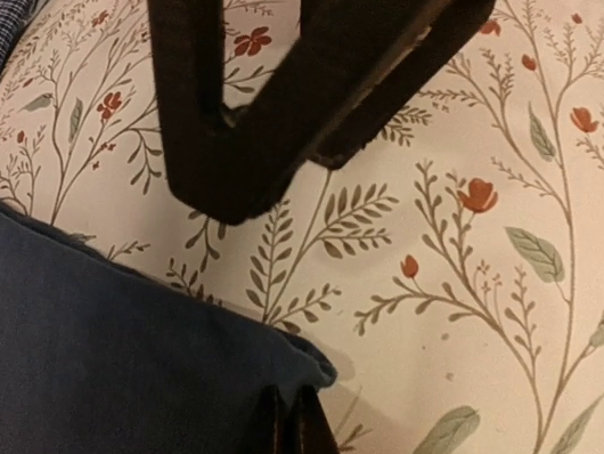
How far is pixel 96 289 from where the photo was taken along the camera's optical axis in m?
0.122

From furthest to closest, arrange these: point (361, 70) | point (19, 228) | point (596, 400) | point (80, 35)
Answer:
point (80, 35), point (19, 228), point (596, 400), point (361, 70)

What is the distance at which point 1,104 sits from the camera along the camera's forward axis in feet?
0.649

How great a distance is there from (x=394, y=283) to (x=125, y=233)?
3.87 inches

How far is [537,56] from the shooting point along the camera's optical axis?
127mm

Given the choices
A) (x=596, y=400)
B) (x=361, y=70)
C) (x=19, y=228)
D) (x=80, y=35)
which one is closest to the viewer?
(x=361, y=70)

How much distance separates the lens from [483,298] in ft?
0.341

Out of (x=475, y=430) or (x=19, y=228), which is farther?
(x=19, y=228)

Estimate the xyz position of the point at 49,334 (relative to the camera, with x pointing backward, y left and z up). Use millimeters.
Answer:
(-116, 90, -40)

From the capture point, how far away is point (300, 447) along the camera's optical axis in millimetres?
68

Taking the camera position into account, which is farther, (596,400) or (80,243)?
(80,243)

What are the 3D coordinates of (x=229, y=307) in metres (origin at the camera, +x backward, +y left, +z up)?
(-0.119, 0.023, -0.025)

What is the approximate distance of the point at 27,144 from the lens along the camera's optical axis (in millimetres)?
173

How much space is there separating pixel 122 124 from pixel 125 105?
1.2 cm

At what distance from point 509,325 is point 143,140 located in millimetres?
152

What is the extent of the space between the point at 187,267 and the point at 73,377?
0.056 m

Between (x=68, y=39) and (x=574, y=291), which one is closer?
(x=574, y=291)

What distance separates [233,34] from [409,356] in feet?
0.503

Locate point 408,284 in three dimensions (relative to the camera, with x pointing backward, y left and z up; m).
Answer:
(-0.110, -0.031, -0.017)

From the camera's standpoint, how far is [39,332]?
117 millimetres

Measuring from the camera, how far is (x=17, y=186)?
163 mm

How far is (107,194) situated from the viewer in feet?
0.479

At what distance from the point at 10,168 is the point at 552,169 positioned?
251mm
